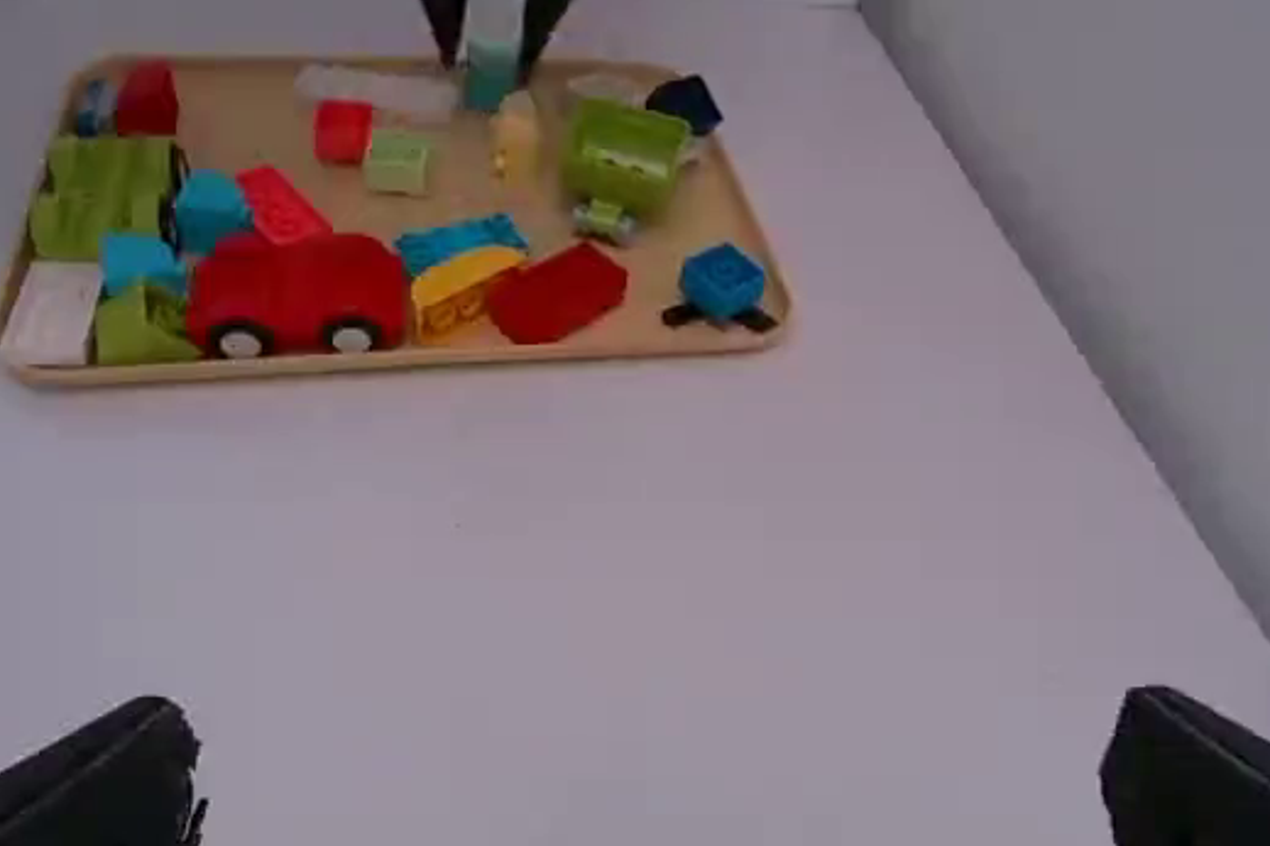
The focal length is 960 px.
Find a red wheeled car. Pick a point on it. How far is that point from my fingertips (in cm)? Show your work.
Where the fingertips would meet: at (655, 747), depth ≈ 9.5 cm
Red wheeled car: at (329, 292), depth ≈ 43.5 cm
Forward = object depth − fingertip depth = 43.5 − 9.5 = 34.0 cm
Right of the fingertips ≈ -14.6 cm
Down from the fingertips ≈ -8.2 cm
Total distance = √(forward² + right² + down²) = √(34.0² + (-14.6)² + (-8.2)²) = 37.9 cm
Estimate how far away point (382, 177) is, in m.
0.525
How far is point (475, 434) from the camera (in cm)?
43.3
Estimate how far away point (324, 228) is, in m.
0.490
